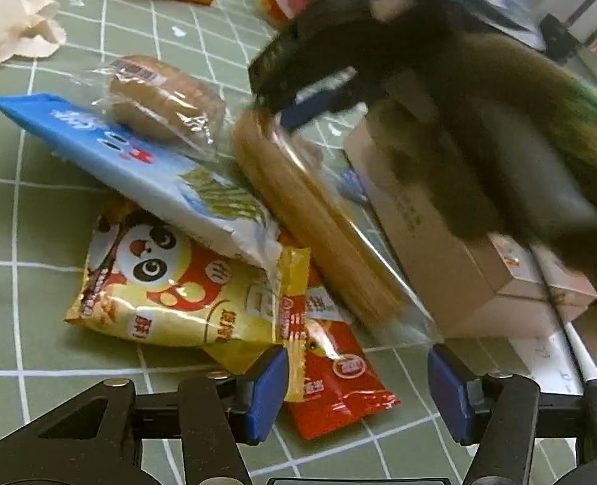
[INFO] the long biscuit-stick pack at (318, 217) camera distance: 24.4 cm
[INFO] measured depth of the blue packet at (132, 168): 17.8 cm
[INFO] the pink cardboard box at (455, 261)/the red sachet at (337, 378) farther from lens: the pink cardboard box
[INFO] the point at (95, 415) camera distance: 8.4 cm
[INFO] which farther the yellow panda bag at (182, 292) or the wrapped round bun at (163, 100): the wrapped round bun
